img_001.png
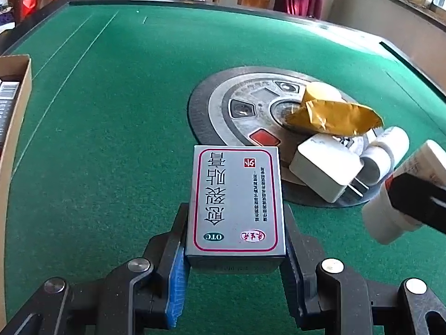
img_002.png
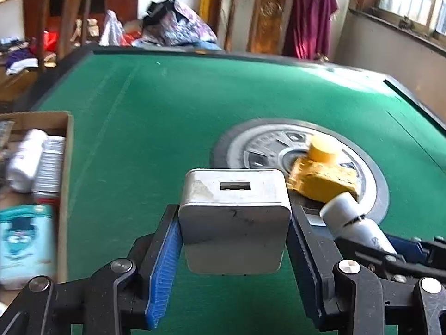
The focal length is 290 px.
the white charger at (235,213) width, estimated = 4 centimeters
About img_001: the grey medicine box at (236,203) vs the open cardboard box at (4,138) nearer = the grey medicine box
